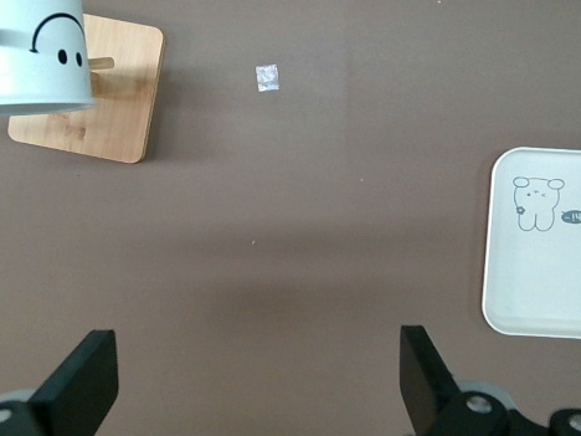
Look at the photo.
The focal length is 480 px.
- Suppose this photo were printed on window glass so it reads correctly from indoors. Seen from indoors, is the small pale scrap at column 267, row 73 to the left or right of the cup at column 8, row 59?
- Right.
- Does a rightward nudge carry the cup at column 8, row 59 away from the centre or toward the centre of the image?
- Toward the centre.
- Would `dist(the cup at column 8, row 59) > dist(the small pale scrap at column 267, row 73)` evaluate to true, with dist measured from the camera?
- No.
